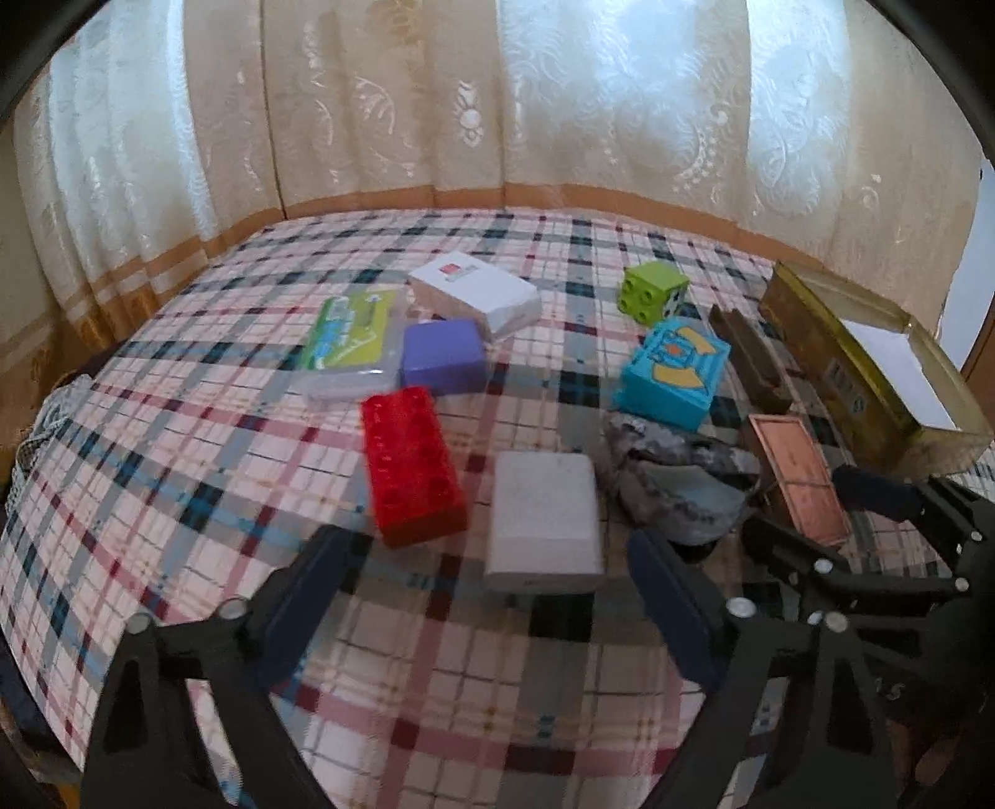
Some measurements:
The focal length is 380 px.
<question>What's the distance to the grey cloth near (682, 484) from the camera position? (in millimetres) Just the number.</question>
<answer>109</answer>
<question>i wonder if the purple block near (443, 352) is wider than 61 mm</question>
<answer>No</answer>
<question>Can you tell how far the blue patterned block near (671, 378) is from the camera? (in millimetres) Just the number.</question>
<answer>150</answer>
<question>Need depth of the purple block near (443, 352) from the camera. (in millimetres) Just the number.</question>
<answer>181</answer>
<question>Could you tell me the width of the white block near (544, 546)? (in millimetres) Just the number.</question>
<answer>35</answer>
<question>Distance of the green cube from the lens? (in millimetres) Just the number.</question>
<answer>212</answer>
